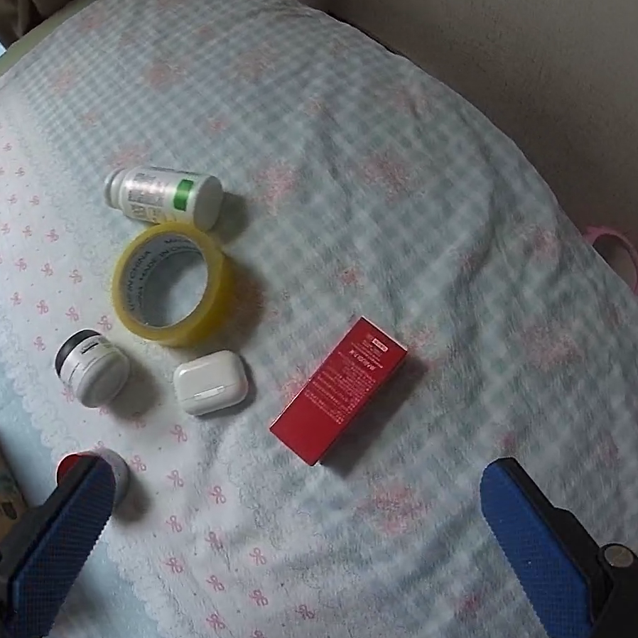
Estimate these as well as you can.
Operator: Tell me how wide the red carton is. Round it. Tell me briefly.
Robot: The breadth of the red carton is about 0.04 meters.
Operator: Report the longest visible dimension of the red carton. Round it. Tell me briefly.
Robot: Along its longest axis, the red carton measures 0.10 meters.
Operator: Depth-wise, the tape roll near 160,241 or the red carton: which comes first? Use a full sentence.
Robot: Of the tape roll near 160,241 and the red carton, nearest the camera position is the red carton.
